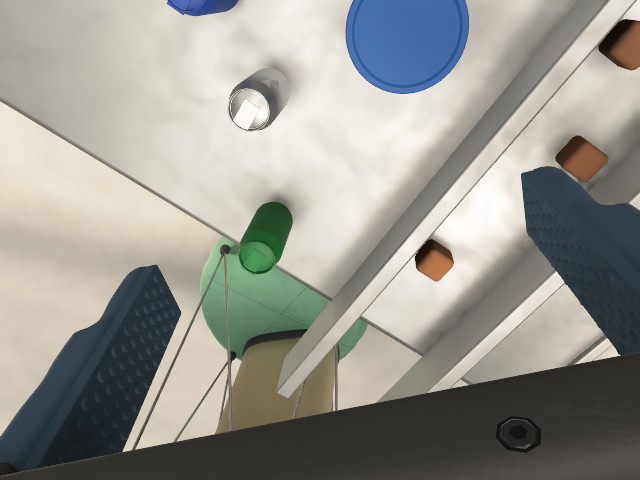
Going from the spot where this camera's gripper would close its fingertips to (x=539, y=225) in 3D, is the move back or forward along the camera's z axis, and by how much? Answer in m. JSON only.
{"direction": "back", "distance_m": 0.018}

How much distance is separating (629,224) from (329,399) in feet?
4.108

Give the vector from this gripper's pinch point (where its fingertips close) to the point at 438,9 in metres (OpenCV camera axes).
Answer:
(0.084, -0.177, 0.225)

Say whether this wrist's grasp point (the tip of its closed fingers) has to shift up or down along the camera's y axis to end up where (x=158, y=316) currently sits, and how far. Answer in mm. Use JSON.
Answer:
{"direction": "down", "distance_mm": 20}

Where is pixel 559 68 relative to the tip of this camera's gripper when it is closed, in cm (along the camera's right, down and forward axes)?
(17.8, -13.4, 22.9)

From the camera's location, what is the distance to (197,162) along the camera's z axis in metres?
0.510

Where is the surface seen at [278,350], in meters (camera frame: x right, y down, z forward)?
(-0.118, 0.313, 1.416)

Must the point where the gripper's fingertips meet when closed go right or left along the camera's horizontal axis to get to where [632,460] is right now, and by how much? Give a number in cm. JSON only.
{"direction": "right", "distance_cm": 2.6}

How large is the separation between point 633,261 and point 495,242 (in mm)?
441

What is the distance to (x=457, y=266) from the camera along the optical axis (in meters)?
0.534

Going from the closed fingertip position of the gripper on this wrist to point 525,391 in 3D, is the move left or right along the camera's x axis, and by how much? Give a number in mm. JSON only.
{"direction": "right", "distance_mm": 19}

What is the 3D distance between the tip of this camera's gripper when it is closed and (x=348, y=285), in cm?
39.0

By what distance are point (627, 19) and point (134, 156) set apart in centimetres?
46.4

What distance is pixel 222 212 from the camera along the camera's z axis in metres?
0.533

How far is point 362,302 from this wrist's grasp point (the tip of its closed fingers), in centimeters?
35.0

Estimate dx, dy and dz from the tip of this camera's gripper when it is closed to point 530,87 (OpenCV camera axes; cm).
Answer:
(16.1, -12.3, 24.3)

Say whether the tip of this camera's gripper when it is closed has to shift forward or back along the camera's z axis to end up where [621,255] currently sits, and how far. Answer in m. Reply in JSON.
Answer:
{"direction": "back", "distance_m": 0.056}

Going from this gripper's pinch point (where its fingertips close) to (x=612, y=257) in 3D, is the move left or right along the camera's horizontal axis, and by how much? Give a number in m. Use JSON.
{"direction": "right", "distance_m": 0.052}

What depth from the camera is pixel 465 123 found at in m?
0.466

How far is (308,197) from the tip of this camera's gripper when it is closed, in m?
0.366
